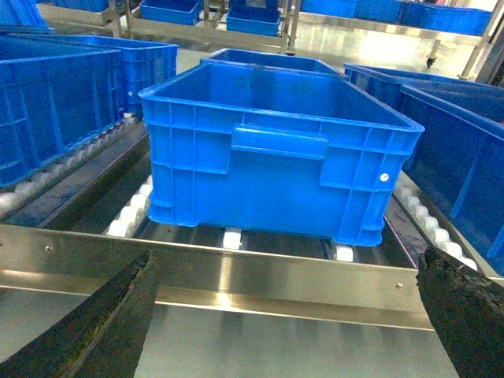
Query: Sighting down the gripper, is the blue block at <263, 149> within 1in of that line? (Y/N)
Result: N.
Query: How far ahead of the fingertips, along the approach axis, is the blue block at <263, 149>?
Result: 23.4cm in the pointing direction.
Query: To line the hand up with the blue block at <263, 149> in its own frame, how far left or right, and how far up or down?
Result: You'd move 0.6cm left and 5.3cm down.
